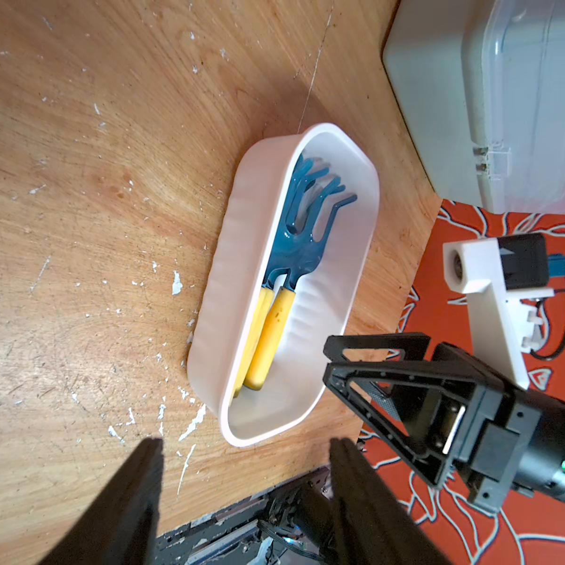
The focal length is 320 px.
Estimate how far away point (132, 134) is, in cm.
19.6
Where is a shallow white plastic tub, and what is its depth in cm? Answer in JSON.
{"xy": [273, 408], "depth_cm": 31.0}
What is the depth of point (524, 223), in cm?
69.9
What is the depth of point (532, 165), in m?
0.428
